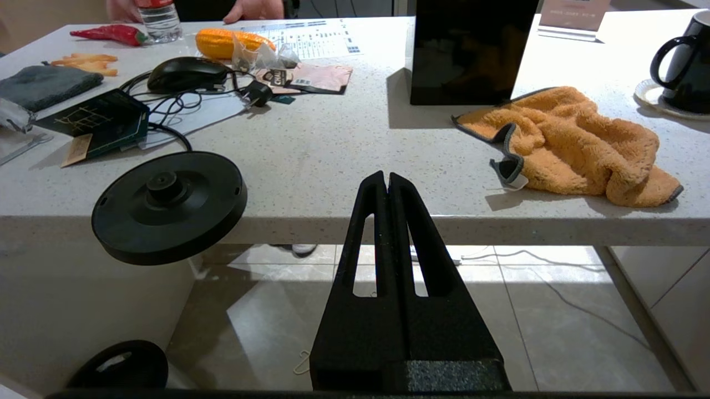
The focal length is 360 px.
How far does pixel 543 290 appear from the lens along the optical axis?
1252 mm

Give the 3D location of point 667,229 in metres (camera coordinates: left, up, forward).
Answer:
(-0.292, -0.025, 0.333)

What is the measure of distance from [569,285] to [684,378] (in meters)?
0.372

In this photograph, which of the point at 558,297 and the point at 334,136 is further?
the point at 558,297

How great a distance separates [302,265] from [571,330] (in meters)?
0.955

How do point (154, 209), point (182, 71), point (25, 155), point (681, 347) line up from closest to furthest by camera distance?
point (154, 209) → point (25, 155) → point (182, 71) → point (681, 347)

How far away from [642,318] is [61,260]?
65.16 inches

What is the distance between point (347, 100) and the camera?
50.6cm

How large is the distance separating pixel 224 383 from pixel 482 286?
0.915 meters

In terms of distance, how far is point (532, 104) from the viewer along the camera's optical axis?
1.500 feet

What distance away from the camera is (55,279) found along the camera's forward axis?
77.8cm

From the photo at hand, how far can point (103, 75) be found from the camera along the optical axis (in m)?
0.579

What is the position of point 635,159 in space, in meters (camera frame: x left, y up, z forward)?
(-0.264, 0.042, 0.336)

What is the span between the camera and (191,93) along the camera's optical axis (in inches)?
20.52

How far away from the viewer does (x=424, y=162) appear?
0.395 meters

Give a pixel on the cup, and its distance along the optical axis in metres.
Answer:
(685,67), 0.432 metres

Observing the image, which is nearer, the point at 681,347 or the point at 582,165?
the point at 582,165

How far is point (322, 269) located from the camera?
137.7 centimetres
